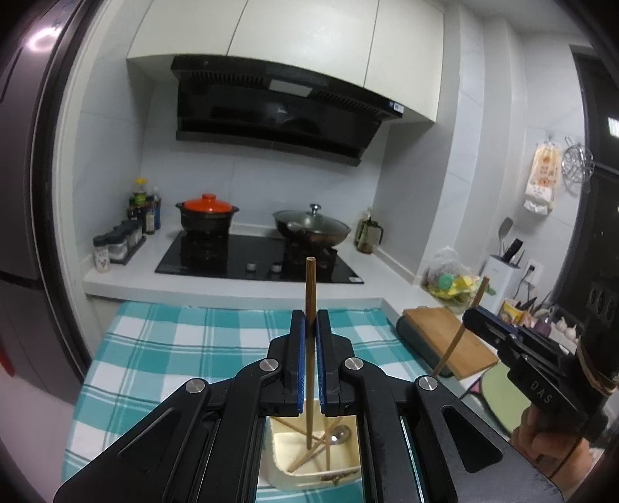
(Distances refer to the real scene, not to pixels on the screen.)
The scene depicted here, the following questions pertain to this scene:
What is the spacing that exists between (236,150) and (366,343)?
0.970 meters

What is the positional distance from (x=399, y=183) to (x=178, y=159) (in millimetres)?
1078

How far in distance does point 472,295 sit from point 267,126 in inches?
43.21

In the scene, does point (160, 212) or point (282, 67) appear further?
point (160, 212)

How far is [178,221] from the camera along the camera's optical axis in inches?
41.65

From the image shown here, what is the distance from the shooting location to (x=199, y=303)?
63.0 cm

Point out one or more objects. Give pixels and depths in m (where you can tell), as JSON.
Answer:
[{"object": "beige box", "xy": [313, 463]}, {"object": "checked cloth", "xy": [163, 341], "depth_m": 0.481}, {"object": "stove", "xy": [248, 255], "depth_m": 0.909}, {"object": "dark brown chopstick", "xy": [310, 286]}]

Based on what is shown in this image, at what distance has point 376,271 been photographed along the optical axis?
104.6 centimetres

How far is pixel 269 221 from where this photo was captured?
1199mm

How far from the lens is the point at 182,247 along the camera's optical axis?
78.3 centimetres

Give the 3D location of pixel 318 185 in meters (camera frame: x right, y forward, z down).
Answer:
(0.054, 1.188, -0.362)

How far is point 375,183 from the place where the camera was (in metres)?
1.264

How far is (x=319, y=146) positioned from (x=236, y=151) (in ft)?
1.281

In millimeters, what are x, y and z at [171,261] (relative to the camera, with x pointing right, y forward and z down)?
(-470, 732, 18)

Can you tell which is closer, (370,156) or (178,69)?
(178,69)

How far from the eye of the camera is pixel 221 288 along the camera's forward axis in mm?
674

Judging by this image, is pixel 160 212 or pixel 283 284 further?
pixel 160 212

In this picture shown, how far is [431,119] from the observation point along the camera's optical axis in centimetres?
81.0
